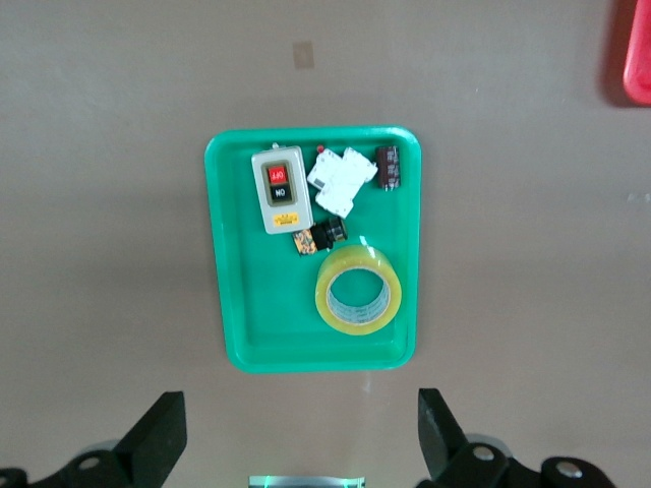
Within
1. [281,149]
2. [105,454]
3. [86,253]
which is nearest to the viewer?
[105,454]

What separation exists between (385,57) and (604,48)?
264 mm

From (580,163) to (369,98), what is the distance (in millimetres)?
287

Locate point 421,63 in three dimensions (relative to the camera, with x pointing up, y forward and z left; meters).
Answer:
(0.223, 0.472, -0.112)

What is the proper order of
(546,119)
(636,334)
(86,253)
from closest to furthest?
(546,119)
(86,253)
(636,334)

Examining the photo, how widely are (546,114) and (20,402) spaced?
2.818 feet

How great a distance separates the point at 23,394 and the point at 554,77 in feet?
2.856

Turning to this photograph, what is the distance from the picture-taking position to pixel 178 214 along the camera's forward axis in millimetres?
522

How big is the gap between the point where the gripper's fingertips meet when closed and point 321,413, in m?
0.491

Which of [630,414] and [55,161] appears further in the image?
[630,414]

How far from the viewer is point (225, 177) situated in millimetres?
492

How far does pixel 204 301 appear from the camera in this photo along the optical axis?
558 millimetres

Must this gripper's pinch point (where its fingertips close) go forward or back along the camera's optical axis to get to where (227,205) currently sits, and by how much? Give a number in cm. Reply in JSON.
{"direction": "forward", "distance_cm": 33.8}

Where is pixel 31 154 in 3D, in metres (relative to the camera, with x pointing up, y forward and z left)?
(0.120, 0.498, 0.380)

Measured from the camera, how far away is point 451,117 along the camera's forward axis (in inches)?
19.29

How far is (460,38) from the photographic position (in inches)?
18.28

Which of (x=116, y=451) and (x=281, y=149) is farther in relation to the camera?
(x=281, y=149)

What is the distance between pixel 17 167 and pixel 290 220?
14.24 inches

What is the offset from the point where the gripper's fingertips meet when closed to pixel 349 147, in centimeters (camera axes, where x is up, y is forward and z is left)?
(18.8, 32.9, -3.6)

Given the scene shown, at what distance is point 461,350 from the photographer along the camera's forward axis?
1.920 feet

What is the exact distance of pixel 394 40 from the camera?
18.27 inches

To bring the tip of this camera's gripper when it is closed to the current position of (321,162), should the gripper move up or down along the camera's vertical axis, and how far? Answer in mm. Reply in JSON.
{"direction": "up", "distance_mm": 165}

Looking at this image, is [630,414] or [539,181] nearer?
[539,181]

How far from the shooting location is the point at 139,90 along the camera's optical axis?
478 mm

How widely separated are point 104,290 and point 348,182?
0.375 metres

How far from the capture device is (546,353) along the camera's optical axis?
1.928ft

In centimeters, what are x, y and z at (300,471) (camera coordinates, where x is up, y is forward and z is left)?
(-36.9, 64.8, 4.7)
